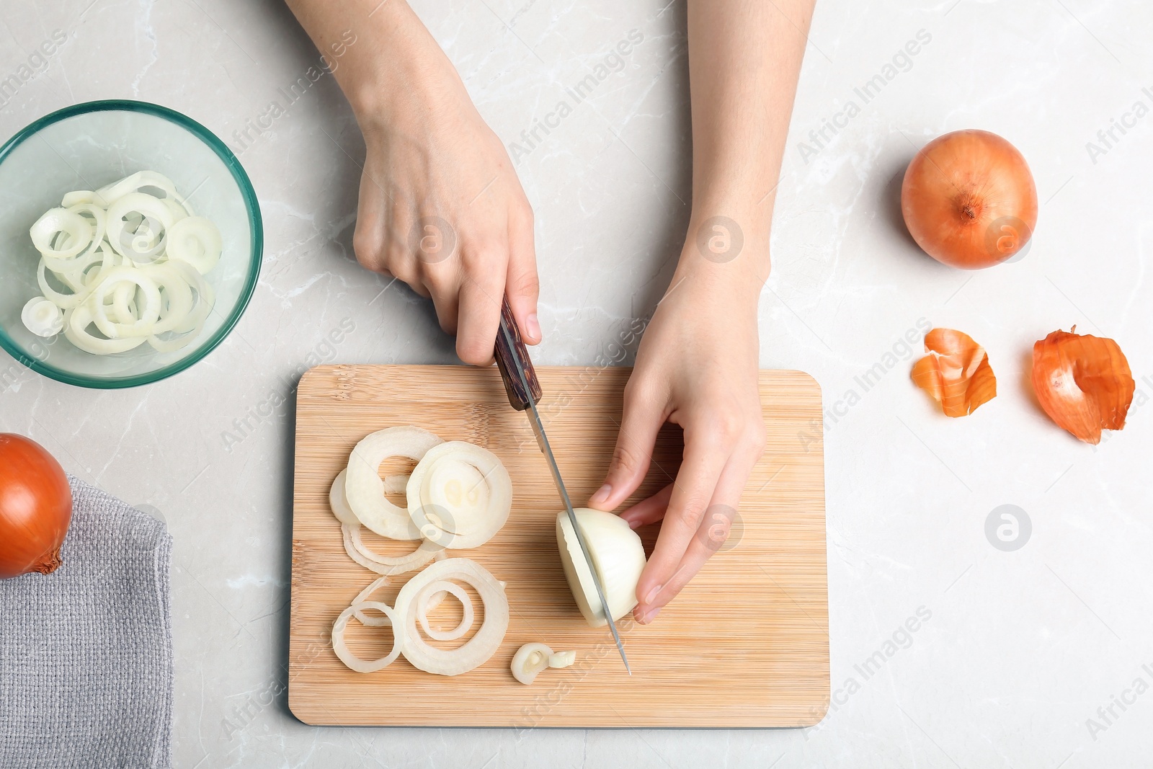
1. How far off is the knife from whoever took this picture?
51 cm.
2. How much extra distance from the camera does point (x=183, y=24) have compared with the peeled onion half located at (x=605, y=559)?
9 cm.
3. From where this photo was taken, how far away is the wooden cutting board located at (x=671, y=656)?
52 cm.
4. So how far away from us is point (x=493, y=276) in this picture?
51 cm.
